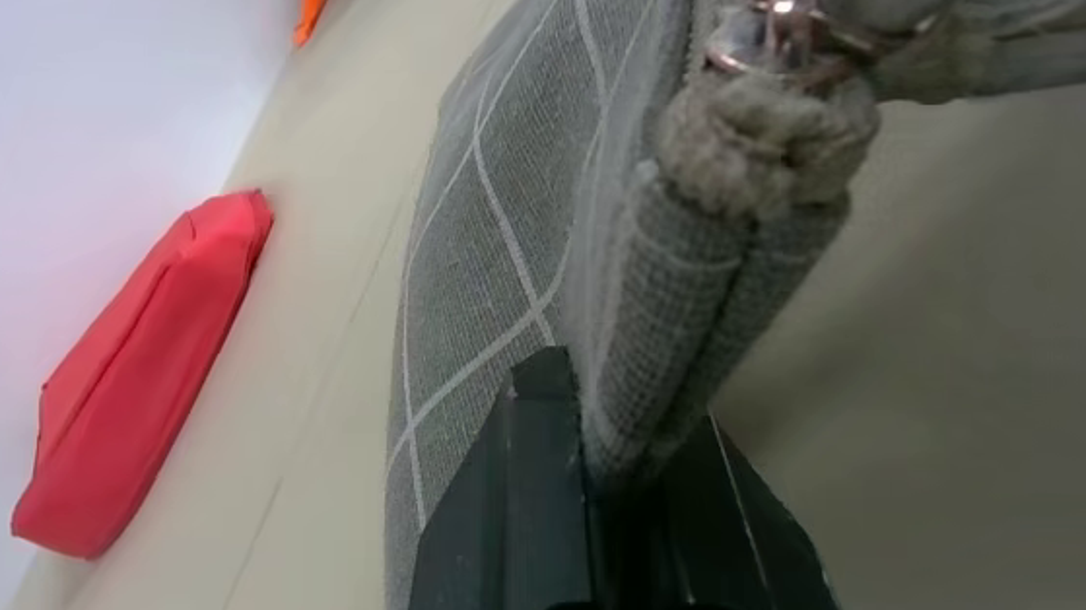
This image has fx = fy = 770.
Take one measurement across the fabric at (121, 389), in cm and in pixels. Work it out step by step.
Actual size ≈ 22.9 cm
Edge pixels: (43, 546), (217, 197)
Size in pixels = √((217 − 43)² + (546 − 197)²) = 390 px
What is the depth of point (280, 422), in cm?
31.3
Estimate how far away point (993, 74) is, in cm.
6.2
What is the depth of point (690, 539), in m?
0.061
